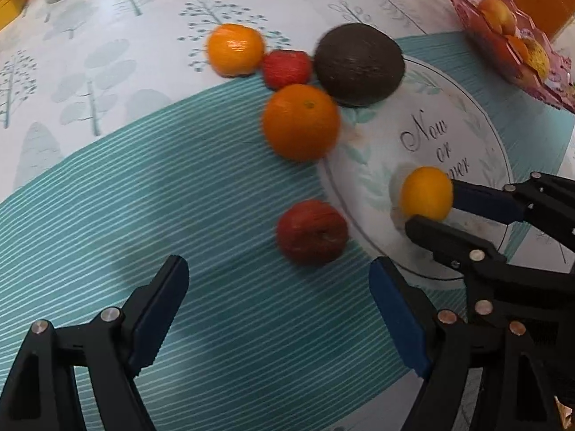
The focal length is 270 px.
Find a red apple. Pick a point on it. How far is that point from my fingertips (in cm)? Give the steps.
Where the fingertips would meet: at (274, 259), depth ≈ 13.1 cm
Red apple: at (311, 237), depth ≈ 12.6 cm
Ahead = object depth - fingertip depth = 12.6 - 13.1 = -0.5 cm
Right of the fingertips ≈ 1.7 cm
Down from the fingertips ≈ -1.2 cm
Distance = √(ahead² + right² + down²) = √((-0.5)² + 1.7² + (-1.2)²) = 2.1 cm
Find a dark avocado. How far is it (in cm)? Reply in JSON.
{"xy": [358, 64], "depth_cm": 14.2}
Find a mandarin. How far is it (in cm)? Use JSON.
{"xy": [235, 49], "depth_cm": 15.5}
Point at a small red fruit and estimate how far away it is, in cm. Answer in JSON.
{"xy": [286, 68], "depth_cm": 15.8}
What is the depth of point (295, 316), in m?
0.14
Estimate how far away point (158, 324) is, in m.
0.08
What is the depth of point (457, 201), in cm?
14.1
